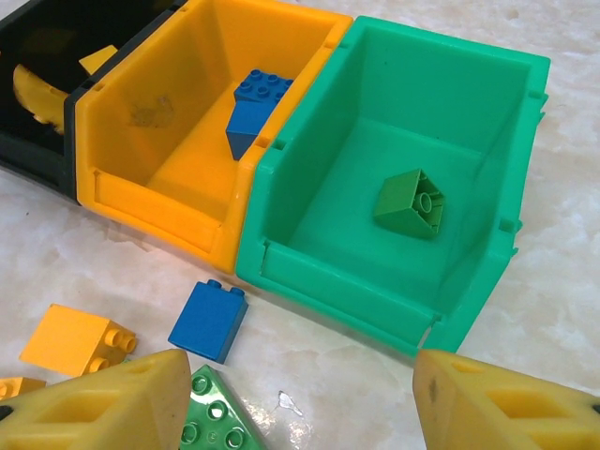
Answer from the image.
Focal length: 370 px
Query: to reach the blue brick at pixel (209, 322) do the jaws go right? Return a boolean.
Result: false
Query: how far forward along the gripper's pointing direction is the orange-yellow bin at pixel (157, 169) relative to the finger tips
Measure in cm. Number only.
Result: 20.5
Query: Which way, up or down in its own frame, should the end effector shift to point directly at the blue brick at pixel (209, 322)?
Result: down
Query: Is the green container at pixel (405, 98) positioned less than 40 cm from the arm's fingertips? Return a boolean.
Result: true
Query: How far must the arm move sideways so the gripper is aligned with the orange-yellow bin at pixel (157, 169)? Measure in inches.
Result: left by 4.3
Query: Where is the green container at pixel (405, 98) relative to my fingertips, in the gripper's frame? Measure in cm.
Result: right by 7.6, up by 4.2, forward by 21.0
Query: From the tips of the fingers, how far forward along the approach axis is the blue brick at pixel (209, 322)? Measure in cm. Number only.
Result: 9.8
